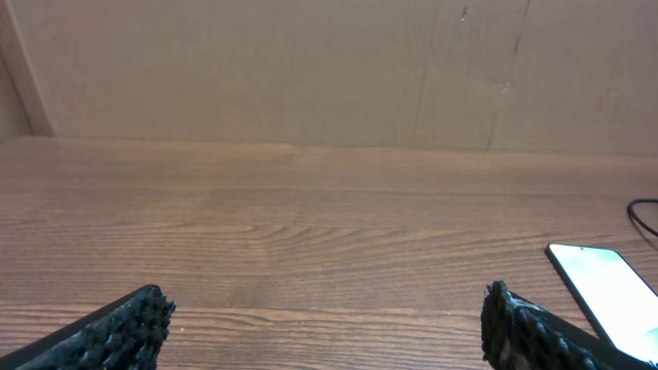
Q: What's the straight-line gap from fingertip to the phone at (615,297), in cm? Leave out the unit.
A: 35.7
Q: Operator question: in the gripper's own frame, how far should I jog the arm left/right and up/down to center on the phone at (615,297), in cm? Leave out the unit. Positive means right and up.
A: 27.2, -16.2
